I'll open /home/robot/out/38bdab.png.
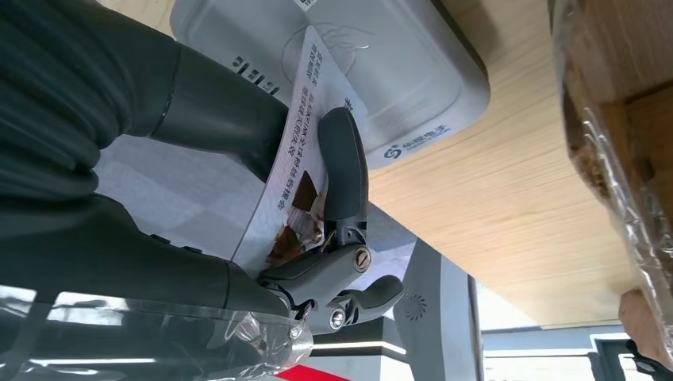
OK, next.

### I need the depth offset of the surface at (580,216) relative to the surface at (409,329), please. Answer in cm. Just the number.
-95.1

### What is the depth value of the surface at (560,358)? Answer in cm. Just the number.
315.4

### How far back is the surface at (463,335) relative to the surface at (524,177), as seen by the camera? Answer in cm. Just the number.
99.7

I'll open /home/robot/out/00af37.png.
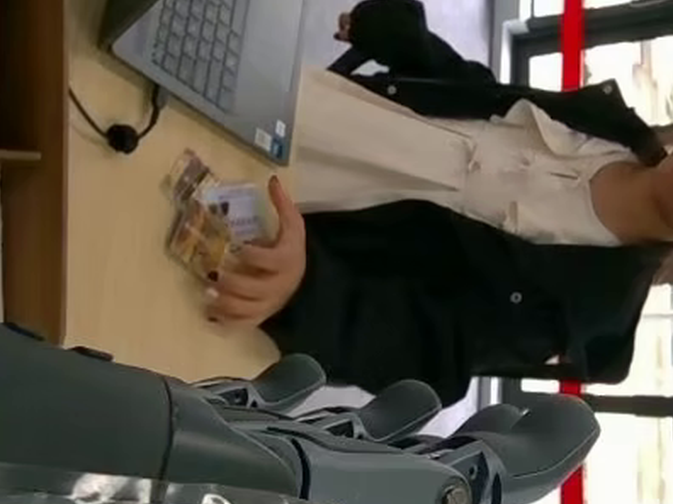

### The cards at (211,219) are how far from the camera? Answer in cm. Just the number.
68.1

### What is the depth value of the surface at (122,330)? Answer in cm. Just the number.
58.8

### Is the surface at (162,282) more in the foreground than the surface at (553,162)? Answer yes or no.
yes

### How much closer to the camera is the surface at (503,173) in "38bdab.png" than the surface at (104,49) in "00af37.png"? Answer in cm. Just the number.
34.1

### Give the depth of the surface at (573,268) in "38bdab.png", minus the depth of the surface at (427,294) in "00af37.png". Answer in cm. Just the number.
-57.0

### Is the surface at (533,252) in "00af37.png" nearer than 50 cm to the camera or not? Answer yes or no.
no

